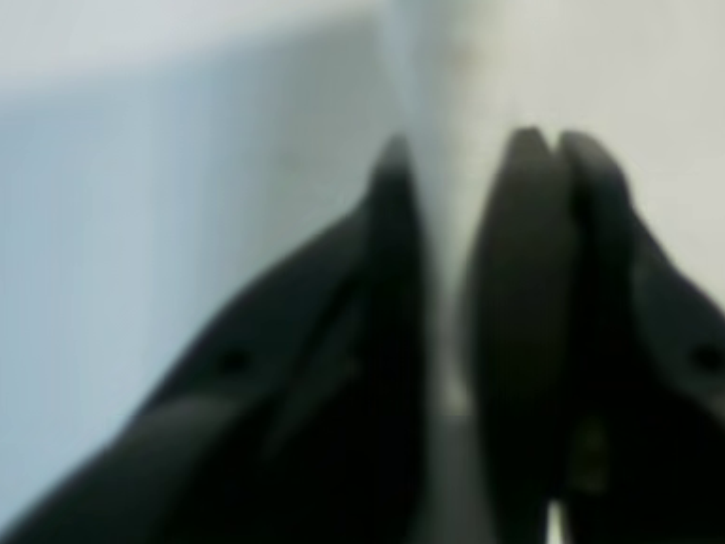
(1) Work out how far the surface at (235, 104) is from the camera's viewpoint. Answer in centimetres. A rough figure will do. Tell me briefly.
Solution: The surface at (235, 104) has a depth from the camera of 19 cm.
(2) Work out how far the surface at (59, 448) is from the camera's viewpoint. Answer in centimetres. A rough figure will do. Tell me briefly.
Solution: The surface at (59, 448) has a depth from the camera of 19 cm.
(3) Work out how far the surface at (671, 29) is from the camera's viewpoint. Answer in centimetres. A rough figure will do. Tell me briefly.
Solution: The surface at (671, 29) has a depth from the camera of 17 cm.
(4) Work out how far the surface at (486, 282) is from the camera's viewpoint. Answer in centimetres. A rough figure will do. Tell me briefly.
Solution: The surface at (486, 282) has a depth from the camera of 10 cm.
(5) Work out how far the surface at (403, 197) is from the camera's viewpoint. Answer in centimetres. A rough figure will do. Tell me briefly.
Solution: The surface at (403, 197) has a depth from the camera of 10 cm.
